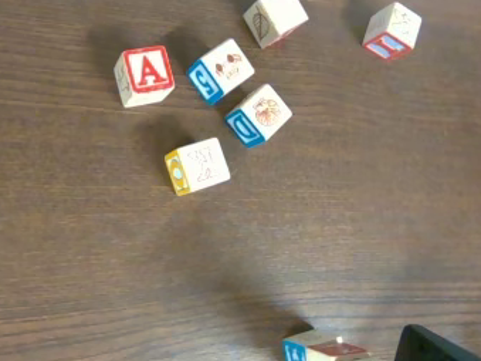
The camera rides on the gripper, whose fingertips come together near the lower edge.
lateral/vertical alignment correction for the bird cube near (220, 70)
Give it in mm. Spell it out.
Thirty-three millimetres right, then six millimetres up.
Camera view: the pale block near (261, 114) left or right of the gripper?
Right.
how far ahead of the gripper tips is the pale block near (261, 114) along its axis
Give it in mm. Spell it out.
Two hundred forty-eight millimetres.
Would the hand remain short of the bird cube near (220, 70) following a 600 millimetres forward move along its axis? (yes/no)
No.
